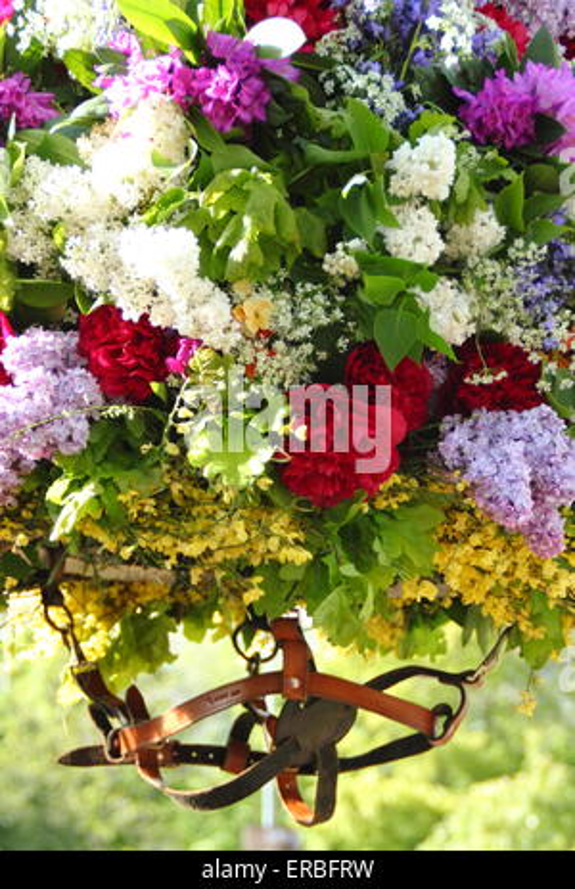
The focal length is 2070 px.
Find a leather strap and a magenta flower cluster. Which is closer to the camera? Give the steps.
Leather strap: pixel (267, 688), depth: about 182.9 cm
Magenta flower cluster: pixel (198, 85), depth: about 160.0 cm
Compare the depths: 160.0 < 182.9
Answer: magenta flower cluster
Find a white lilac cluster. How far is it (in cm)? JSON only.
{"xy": [94, 181], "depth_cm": 163.7}
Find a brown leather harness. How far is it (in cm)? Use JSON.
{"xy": [284, 732], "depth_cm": 187.1}
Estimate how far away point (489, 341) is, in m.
1.727
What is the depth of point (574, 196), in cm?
171.9
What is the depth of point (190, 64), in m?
1.622
